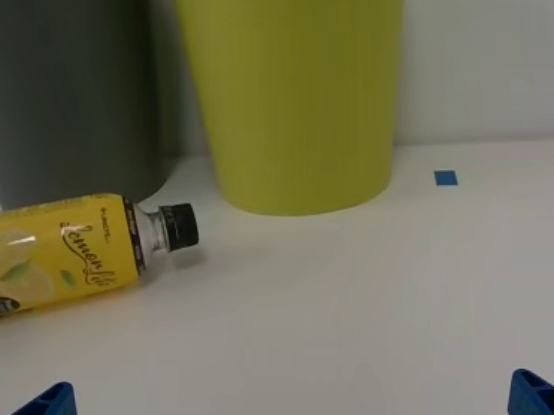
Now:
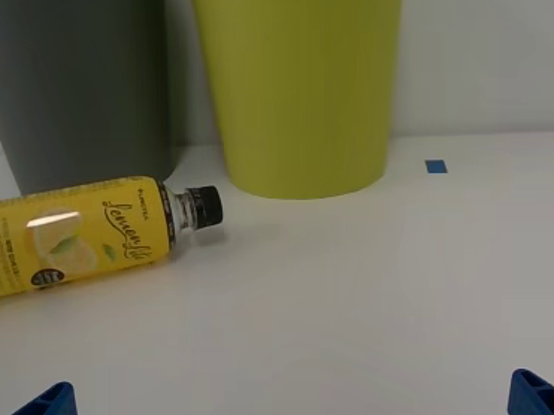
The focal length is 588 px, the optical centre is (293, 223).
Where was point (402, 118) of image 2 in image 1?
[411, 125]
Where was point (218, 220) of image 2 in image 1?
[195, 241]
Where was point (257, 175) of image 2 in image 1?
[246, 189]
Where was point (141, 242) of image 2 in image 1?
[103, 267]
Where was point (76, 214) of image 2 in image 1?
[31, 238]
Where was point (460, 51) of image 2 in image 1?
[473, 51]
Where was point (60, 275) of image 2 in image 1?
[14, 303]
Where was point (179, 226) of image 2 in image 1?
[150, 248]
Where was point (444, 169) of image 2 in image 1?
[454, 180]
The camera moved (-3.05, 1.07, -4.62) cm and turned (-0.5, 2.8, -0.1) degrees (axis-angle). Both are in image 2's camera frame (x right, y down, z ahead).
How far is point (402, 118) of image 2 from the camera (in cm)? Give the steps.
Same point in image 1: (411, 125)
Lens distortion: small
With the camera's turn undone = (411, 125) rotated by (0.5, -2.8, 0.1) degrees = (382, 121)
Disparity in x = 382 - 402 = -20 px
Pixels from centre = 382 - 293 = 89 px
Depth = (focal length · move right - pixels from centre · move ahead) / disparity = (588 · (-3.05) - 89 · (-4.62)) / (-20) = (-1793.4 - (-411.18)) / (-20) = -1382.22 / (-20) = 69.1 cm
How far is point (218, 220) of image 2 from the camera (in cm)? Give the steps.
Same point in image 1: (195, 241)
Lens distortion: small
With the camera's turn undone = (195, 241) rotated by (0.5, -2.8, 0.1) degrees = (165, 236)
Disparity in x = 165 - 218 = -53 px
Pixels from centre = 165 - 293 = -128 px
Depth = (focal length · move right - pixels from centre · move ahead) / disparity = (588 · (-3.05) - (-128) · (-4.62)) / (-53) = (-1793.4 - 591.36) / (-53) = -2384.76 / (-53) = 45.0 cm
